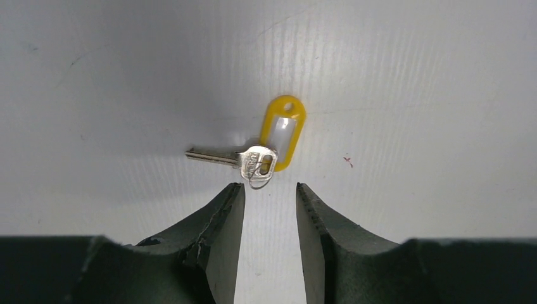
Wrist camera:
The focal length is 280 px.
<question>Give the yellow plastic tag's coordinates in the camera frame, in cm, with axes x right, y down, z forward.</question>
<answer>(0.8, -2.5, 15.8)</answer>
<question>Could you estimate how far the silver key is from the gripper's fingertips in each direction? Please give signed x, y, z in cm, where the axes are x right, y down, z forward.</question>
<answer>(-0.9, -1.4, 2.2)</answer>
